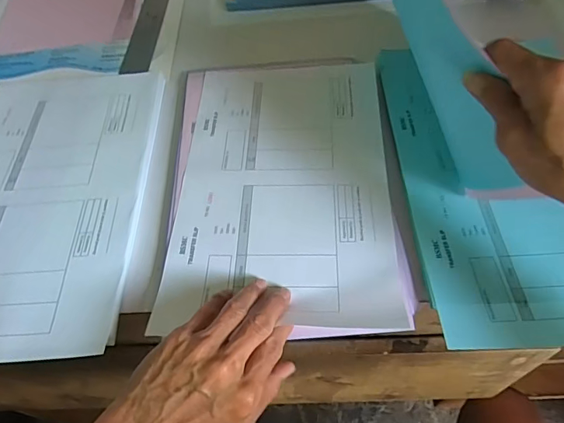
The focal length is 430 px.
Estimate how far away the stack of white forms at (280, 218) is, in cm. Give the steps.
Endpoints: (291, 67), (291, 338)
Actual span ~ 28.8 cm
Span in pixels = 338 - 67 = 271 px
Depth = focal length * actual span / span in pixels = 430 * 28.8 / 271 = 45.7 cm
